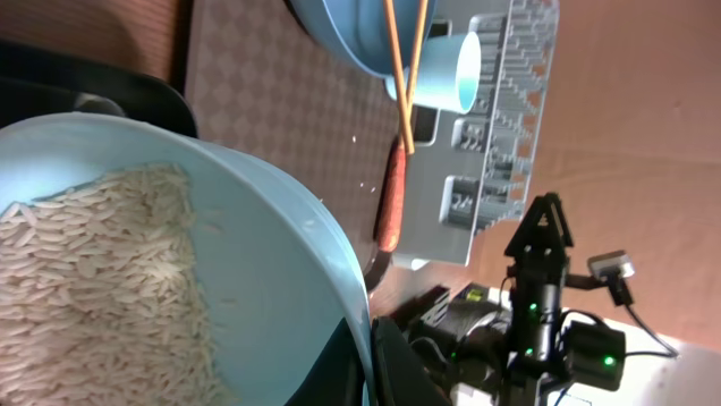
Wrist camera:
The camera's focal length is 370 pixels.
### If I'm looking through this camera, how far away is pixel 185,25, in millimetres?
199 millimetres.

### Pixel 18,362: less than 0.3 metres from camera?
Yes.

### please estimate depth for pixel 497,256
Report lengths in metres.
0.987 metres.

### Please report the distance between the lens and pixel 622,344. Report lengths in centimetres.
40.6 centimetres.

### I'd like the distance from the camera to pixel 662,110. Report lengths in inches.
32.8 inches.

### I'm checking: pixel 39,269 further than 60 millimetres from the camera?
Yes.

